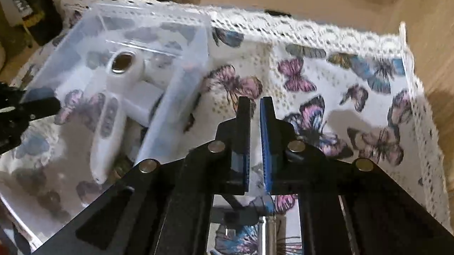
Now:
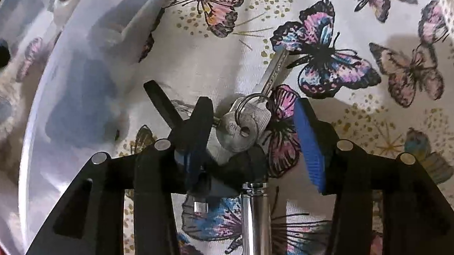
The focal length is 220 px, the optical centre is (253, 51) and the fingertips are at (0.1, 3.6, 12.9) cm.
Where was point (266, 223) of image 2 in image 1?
[273, 241]
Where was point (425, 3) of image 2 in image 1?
[397, 92]
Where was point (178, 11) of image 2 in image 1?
[212, 98]
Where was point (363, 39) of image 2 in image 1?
[343, 125]
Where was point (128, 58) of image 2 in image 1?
[176, 132]
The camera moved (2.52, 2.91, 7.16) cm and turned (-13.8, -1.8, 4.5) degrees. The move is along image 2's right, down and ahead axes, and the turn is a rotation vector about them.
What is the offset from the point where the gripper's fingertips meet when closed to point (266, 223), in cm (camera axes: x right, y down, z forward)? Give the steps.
Same point in image 1: (273, 241)
Lens distortion: too large to triangulate
Depth: about 8.8 cm
Right of the camera: about 0.7 cm
Down from the camera: about 9.0 cm
From the fingertips = (right, down, depth) - fingertips = (0.7, 9.0, 8.8) - (0.1, 3.6, 12.9) = (0.6, 5.4, -4.1) cm
Between the fingers? no
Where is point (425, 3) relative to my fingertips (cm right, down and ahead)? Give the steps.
Same point in image 1: (397, 92)
Lens distortion: too large to triangulate
Depth: about 16.5 cm
Right of the camera: about 17.3 cm
Down from the camera: about -4.8 cm
From the fingertips = (right, down, depth) - fingertips = (17.3, -4.8, 16.5) - (0.1, 3.6, 12.9) = (17.2, -8.4, 3.6) cm
Between the fingers? no
